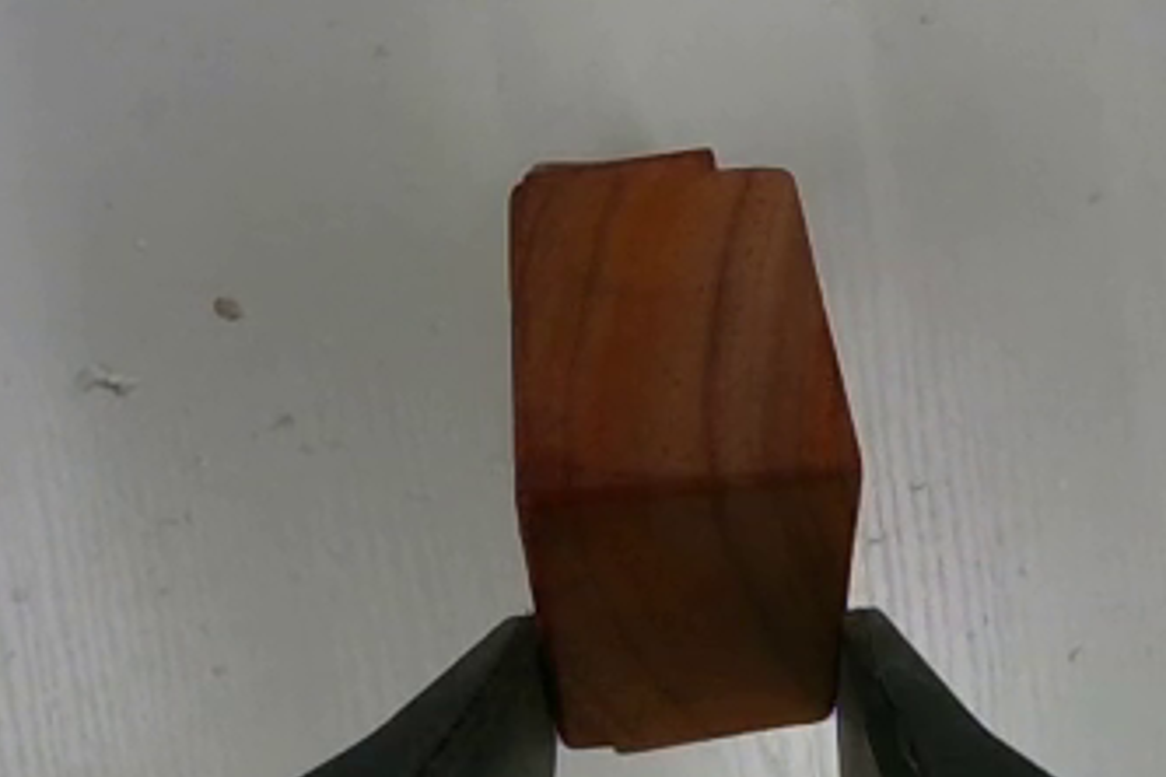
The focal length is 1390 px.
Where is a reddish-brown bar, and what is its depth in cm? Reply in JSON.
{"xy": [688, 467], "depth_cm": 12.9}
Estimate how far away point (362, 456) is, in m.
0.277
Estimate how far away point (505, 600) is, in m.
0.282
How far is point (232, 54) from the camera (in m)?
0.269
